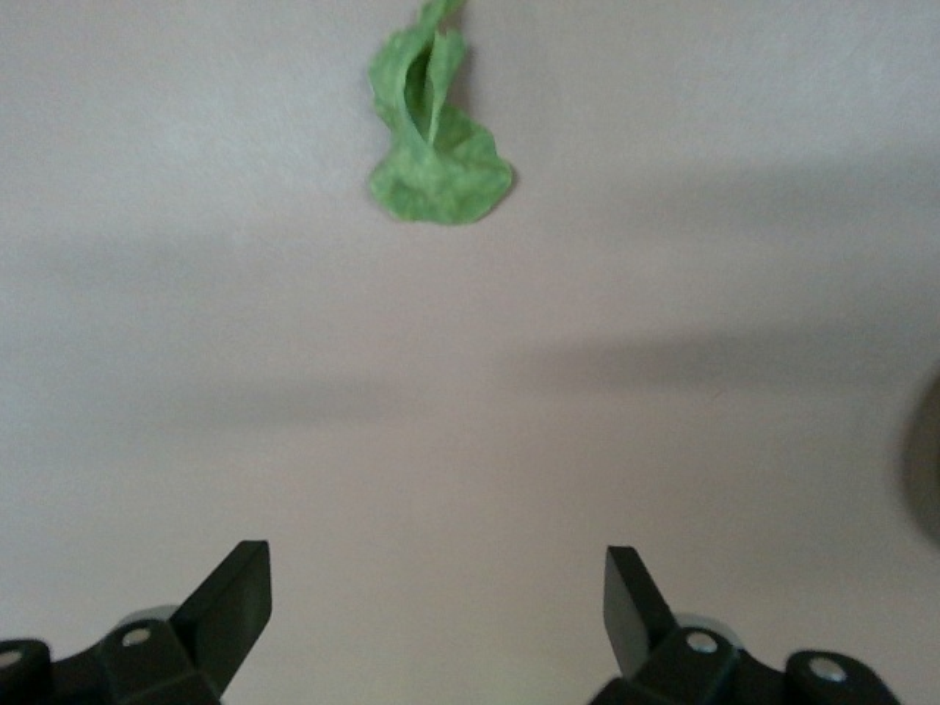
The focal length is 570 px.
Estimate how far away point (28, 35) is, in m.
0.323
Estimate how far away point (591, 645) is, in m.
0.429
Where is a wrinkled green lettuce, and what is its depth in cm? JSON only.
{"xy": [442, 172], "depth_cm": 29.4}
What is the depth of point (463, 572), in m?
0.418
